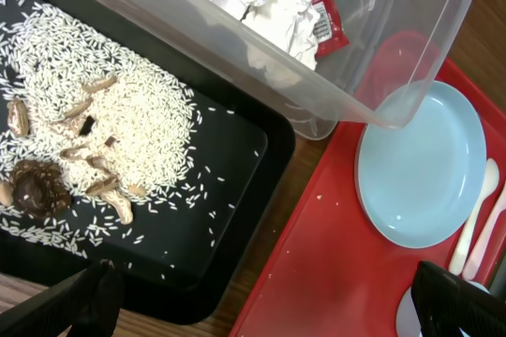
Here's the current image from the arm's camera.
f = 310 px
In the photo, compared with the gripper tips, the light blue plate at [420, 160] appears higher.
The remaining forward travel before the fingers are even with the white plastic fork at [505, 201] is 27.2 cm.
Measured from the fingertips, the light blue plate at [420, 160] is 31.5 cm away.
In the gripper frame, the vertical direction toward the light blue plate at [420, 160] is down.
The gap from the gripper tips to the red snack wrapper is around 25.7 cm.
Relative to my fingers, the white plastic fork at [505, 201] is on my right.
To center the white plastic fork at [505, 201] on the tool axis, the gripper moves 31.6 cm right and 14.3 cm down.
